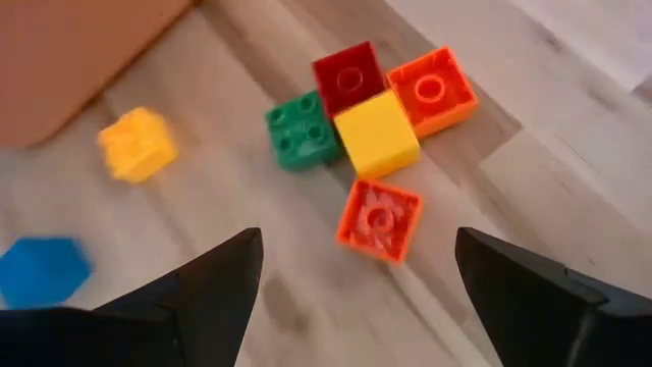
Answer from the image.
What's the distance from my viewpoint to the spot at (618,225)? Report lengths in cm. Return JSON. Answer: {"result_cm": 14.5}
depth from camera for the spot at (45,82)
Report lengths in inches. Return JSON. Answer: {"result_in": 7.8}
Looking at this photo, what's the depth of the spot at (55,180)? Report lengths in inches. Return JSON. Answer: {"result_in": 9.0}
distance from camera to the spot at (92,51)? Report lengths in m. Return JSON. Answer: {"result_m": 0.202}
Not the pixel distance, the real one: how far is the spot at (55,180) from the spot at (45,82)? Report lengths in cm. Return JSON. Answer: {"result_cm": 6.9}
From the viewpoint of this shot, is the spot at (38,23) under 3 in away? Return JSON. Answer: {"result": false}
